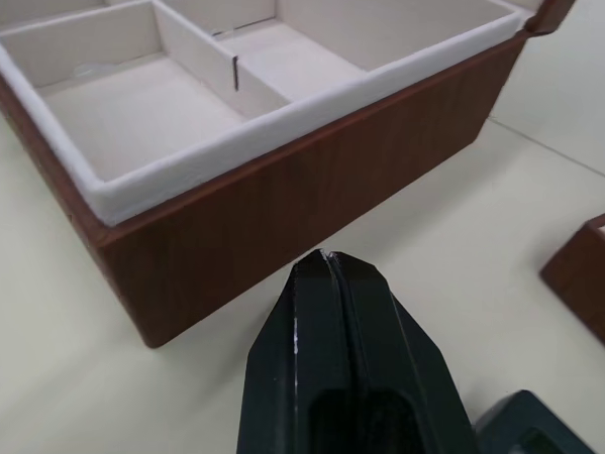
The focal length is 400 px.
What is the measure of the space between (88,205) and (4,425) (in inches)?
2.55

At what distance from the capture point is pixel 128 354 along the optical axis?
0.369 feet

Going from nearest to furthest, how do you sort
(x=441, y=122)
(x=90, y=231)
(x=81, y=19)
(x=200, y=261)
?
(x=90, y=231)
(x=200, y=261)
(x=441, y=122)
(x=81, y=19)

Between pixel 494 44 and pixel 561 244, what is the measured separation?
0.082 metres

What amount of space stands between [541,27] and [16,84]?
181mm

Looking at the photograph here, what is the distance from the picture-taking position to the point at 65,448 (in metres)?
0.096

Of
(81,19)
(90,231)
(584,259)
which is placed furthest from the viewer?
(81,19)

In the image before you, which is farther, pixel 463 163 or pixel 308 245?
pixel 463 163

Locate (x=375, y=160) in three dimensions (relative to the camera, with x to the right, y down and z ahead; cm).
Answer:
(2.5, -2.3, 13.5)

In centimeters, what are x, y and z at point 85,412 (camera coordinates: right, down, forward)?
(-5.8, 4.9, 10.2)

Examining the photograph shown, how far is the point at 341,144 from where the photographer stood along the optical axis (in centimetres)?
11.6

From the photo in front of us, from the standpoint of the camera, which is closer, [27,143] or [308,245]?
[27,143]

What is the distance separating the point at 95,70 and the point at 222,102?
0.068m

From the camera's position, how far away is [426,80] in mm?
130

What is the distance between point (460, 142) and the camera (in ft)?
0.593

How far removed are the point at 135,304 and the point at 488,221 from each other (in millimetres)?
135

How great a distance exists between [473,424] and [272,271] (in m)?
0.074

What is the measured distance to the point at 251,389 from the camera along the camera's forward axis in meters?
0.062

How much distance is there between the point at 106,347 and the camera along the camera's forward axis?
113mm

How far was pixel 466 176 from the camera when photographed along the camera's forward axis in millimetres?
178

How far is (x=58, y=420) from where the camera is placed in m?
0.100

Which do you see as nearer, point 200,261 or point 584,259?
point 200,261

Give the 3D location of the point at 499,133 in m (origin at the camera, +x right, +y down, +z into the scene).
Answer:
(0.100, -0.048, 0.201)
